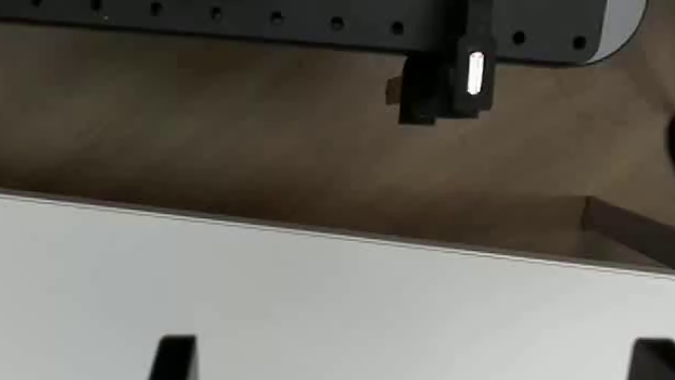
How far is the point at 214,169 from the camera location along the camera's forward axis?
51.80 inches

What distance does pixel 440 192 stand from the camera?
1341 mm

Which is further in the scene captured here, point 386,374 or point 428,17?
point 386,374

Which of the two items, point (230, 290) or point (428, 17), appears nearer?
point (428, 17)

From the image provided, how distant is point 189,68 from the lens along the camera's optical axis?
50.98 inches

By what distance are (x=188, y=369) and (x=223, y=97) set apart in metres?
1.191

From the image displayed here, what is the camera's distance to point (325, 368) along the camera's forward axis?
47.4cm

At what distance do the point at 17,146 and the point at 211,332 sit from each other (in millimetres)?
955

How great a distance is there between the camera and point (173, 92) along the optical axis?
4.258ft

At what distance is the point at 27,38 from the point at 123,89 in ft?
0.561

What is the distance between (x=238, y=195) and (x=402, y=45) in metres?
0.916

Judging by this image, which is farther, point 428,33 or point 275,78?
point 275,78

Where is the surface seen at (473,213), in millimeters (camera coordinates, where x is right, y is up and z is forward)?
(223, -41, 1348)

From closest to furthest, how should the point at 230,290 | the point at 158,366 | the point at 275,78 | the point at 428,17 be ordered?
the point at 158,366
the point at 428,17
the point at 230,290
the point at 275,78

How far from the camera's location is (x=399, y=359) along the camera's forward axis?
476 millimetres

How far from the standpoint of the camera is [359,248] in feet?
1.533

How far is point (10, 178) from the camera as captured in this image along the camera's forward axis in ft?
4.253

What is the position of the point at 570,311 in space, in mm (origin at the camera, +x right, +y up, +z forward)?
(137, -72, 480)

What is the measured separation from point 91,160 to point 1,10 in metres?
0.916

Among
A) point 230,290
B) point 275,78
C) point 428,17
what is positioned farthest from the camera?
point 275,78

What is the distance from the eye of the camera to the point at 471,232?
1352 millimetres

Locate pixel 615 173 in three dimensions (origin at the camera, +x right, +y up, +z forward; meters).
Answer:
(0.450, 0.024, 1.353)

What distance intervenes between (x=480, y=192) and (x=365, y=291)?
90.3cm
